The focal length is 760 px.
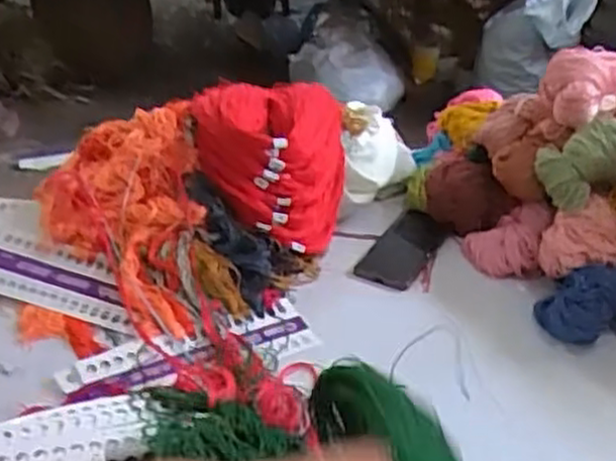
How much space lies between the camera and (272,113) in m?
1.000

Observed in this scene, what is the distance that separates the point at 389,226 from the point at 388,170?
0.076 m

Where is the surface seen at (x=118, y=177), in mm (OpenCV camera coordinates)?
(-224, -61, 974)

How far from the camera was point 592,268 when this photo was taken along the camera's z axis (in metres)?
0.821

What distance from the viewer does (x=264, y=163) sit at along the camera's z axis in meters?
0.920

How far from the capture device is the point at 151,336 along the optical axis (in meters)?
0.842

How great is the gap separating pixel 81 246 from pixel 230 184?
0.188m

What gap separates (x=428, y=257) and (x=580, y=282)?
0.217 metres

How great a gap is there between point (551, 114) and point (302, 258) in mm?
360

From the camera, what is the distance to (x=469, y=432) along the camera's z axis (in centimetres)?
73.0

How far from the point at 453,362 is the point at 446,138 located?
15.46 inches

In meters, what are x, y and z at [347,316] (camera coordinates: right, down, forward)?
(0.047, 0.100, 0.883)

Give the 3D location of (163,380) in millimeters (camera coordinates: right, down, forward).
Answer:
(-144, 152, 777)

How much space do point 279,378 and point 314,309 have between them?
0.417 feet

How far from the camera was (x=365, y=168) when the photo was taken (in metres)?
1.019

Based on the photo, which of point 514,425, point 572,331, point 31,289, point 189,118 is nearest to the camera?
point 514,425

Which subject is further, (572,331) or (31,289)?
(31,289)

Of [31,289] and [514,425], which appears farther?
[31,289]

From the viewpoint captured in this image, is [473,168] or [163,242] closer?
[163,242]

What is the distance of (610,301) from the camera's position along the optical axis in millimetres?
798

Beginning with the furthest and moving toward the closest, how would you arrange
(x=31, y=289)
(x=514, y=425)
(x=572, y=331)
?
(x=31, y=289), (x=572, y=331), (x=514, y=425)

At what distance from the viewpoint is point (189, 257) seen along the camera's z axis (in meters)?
0.901

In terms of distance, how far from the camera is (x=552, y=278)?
34.70 inches
